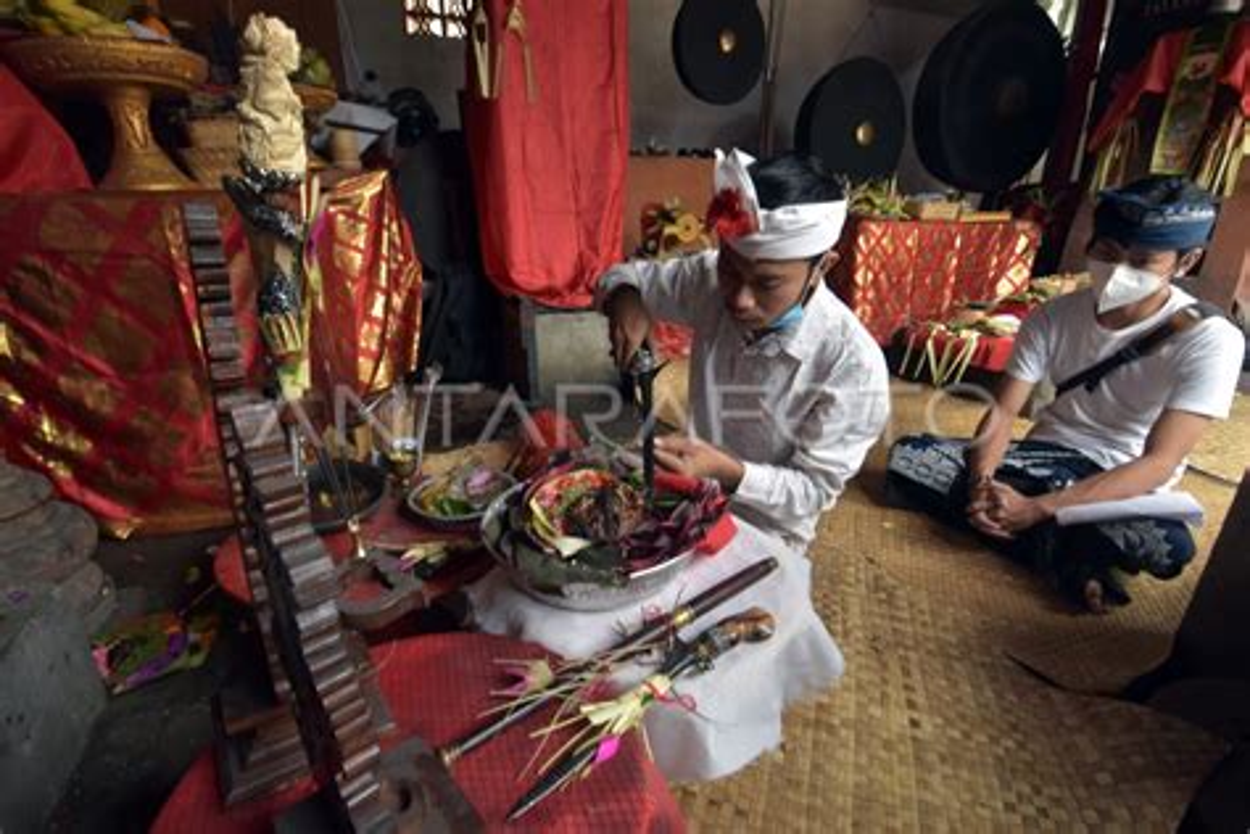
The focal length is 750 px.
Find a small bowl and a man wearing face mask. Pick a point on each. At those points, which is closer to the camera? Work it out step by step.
Small bowl: at (576, 589), depth ~ 105.4 cm
Man wearing face mask: at (763, 347), depth ~ 153.3 cm
Compare the depths: 105.4 < 153.3
Closer to the camera: small bowl
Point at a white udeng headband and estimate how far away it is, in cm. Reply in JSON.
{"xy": [776, 223], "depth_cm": 131.1}
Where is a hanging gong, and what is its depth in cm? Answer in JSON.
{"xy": [855, 120], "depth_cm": 440.5}
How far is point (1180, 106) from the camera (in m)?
3.537
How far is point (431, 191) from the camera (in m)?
3.155
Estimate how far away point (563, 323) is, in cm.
313.5
